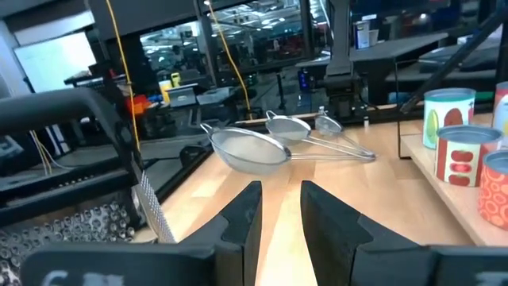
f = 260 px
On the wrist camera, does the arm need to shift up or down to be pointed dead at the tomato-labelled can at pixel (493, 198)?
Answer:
Shift down.
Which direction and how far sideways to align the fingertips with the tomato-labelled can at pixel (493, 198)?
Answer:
About 215mm to the right, I think.
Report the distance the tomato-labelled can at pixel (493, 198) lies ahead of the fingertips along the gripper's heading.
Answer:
115mm in the pointing direction.
